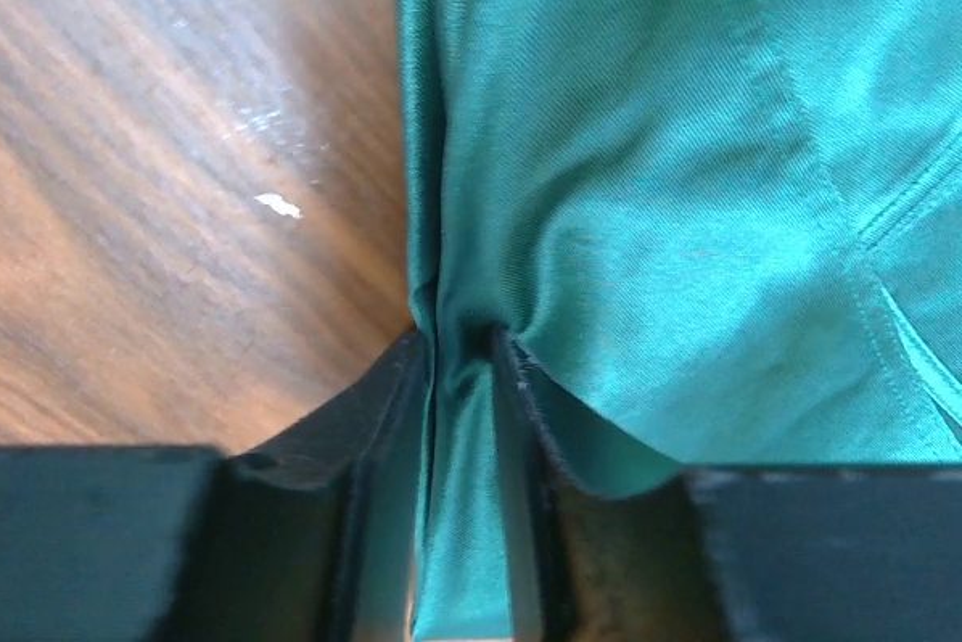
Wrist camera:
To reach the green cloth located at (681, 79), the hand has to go right.
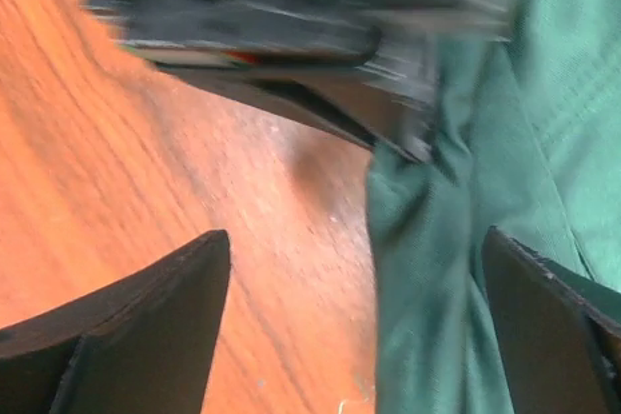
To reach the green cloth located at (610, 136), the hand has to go right.
